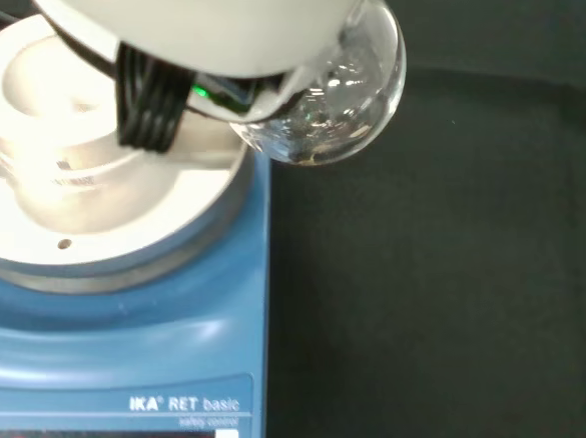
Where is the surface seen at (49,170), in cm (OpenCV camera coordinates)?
(-9.6, -1.9, 24.4)

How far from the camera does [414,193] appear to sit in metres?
0.37

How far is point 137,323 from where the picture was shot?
0.26m

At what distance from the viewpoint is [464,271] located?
342 mm

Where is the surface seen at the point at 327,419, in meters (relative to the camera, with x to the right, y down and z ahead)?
(0.016, 0.096, 0.293)

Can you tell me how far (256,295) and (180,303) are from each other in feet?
0.11

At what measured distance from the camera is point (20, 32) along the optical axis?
0.26 m

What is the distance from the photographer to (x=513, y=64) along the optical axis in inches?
17.24

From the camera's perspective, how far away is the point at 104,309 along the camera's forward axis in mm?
258

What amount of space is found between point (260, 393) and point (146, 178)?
100 millimetres

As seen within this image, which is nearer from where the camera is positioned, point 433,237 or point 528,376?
point 528,376

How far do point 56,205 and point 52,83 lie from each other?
0.05 metres

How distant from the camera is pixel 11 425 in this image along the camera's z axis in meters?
0.23

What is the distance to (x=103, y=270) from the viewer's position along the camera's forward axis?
24.3 cm

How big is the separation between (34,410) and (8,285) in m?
0.06

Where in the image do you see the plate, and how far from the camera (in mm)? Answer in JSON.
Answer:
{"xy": [113, 217], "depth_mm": 247}

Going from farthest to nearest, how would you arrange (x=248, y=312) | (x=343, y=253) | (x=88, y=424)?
1. (x=343, y=253)
2. (x=248, y=312)
3. (x=88, y=424)

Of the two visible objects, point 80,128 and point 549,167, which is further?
point 549,167
